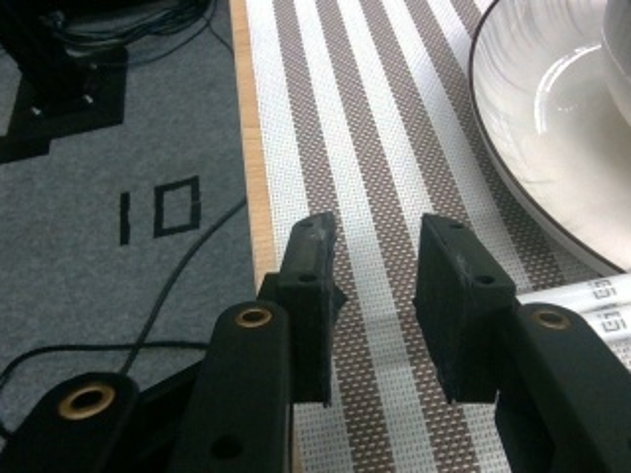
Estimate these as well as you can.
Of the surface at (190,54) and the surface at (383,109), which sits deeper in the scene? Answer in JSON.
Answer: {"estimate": "surface at (190,54)"}
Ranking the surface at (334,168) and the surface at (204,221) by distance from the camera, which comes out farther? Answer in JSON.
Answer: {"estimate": "surface at (204,221)"}
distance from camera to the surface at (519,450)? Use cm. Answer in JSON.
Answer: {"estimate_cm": 6}
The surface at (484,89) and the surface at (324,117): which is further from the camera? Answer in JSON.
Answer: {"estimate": "surface at (324,117)"}
